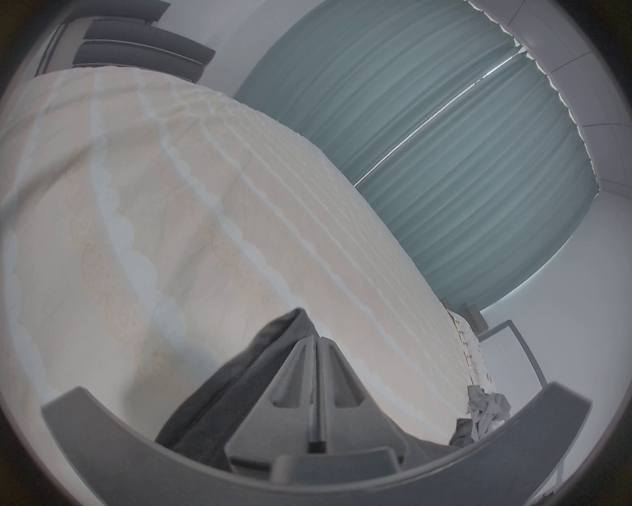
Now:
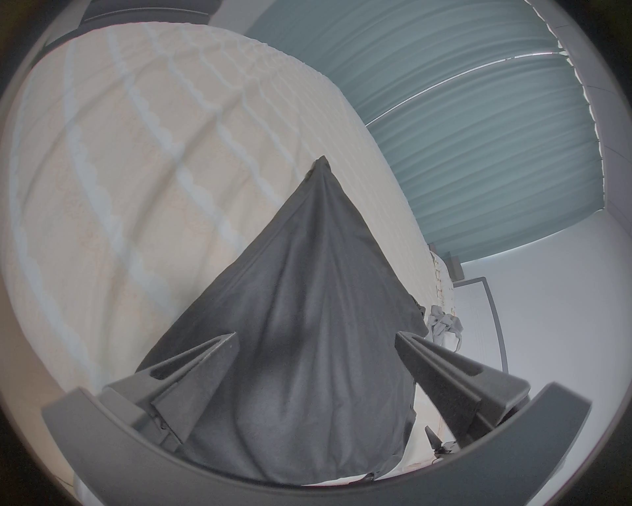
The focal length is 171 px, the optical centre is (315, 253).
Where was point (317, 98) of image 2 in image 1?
[289, 153]
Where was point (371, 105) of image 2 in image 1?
[357, 163]
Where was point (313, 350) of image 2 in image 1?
out of view
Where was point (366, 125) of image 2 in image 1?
[356, 184]
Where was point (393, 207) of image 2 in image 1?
[407, 284]
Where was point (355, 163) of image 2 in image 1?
[350, 239]
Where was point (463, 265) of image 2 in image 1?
[483, 313]
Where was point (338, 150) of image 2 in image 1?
[320, 223]
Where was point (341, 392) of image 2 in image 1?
out of view
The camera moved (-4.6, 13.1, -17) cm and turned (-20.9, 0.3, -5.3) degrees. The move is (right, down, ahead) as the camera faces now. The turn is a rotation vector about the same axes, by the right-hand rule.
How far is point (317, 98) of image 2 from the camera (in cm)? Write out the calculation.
Match in image 1: (289, 153)
Lens distortion: too large to triangulate
Estimated depth ≈ 44.3 cm
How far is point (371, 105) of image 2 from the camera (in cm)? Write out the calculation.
Match in image 1: (357, 163)
Lens distortion: too large to triangulate
Estimated depth ≈ 106.6 cm
